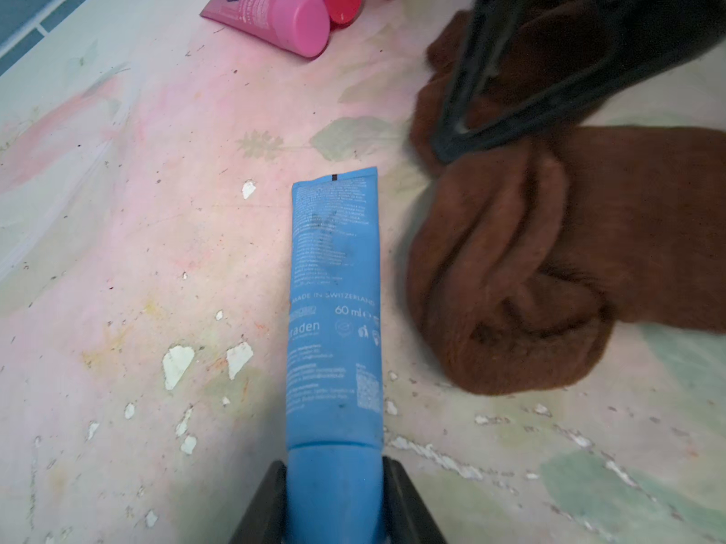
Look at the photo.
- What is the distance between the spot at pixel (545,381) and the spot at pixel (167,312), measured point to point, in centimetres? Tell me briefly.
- Looks like 17.0 cm.
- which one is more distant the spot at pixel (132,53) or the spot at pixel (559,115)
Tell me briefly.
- It would be the spot at pixel (132,53).
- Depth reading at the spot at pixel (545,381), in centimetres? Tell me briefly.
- I'd say 10.4 cm.
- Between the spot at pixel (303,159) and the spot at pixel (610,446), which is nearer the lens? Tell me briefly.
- Looks like the spot at pixel (610,446).
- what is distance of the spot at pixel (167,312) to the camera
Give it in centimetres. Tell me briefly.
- Close to 15.1 cm.
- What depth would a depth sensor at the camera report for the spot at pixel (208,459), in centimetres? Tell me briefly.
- Maybe 12.0 cm.
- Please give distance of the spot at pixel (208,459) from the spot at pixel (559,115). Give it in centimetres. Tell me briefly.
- My estimate is 17.6 cm.
